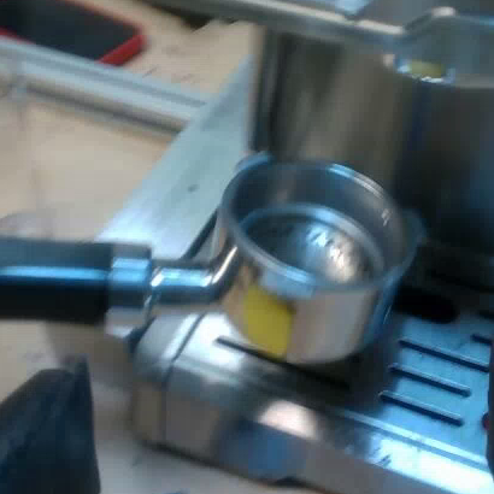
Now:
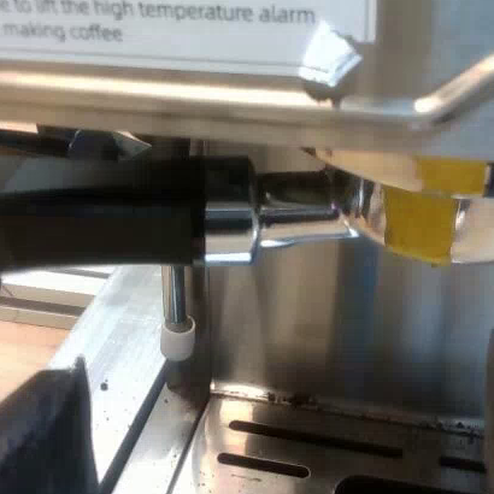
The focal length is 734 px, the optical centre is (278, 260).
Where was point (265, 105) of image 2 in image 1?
[319, 18]
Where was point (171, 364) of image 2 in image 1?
[242, 179]
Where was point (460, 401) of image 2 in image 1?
[449, 233]
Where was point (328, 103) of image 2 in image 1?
[351, 22]
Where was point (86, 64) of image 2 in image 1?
out of view
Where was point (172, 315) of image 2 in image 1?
[248, 141]
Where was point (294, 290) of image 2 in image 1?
[339, 135]
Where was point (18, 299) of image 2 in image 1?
[127, 116]
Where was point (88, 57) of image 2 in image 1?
out of view
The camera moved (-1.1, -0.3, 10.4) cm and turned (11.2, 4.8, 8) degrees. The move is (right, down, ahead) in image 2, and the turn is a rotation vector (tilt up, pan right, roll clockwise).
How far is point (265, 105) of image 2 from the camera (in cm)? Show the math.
Match in image 1: (319, 18)
Lens distortion: small
Without the rotation = (319, 18) rotated by (-11.2, -4.8, -8) degrees = (234, 170)
Parallax in y = 170 − 105 = 65 px
Pixels from centre = 170 − 260 = -90 px
Depth = (focal length × move down − pixels from centre × move ahead) ÷ parallax = (734 × (-0.3) − (-90) × 10.4) ÷ 65 = (-220.2 − (-936)) ÷ 65 = 715.8 ÷ 65 = 11.0 cm
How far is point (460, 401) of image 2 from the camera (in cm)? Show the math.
Match in image 1: (449, 233)
Lens distortion: small
Without the rotation = (449, 233) rotated by (-11.2, -4.8, -8) degrees = (391, 357)
Parallax in x = 391 − 460 = -69 px
Pixels from centre = 391 − 278 = 113 px
Depth = (focal length × move right − pixels from centre × move ahead) ÷ parallax = (734 × (-1.1) − 113 × 10.4) ÷ (-69) = (-807.4 − 1175.2) ÷ (-69) = -1982.6 ÷ (-69) = 28.7 cm
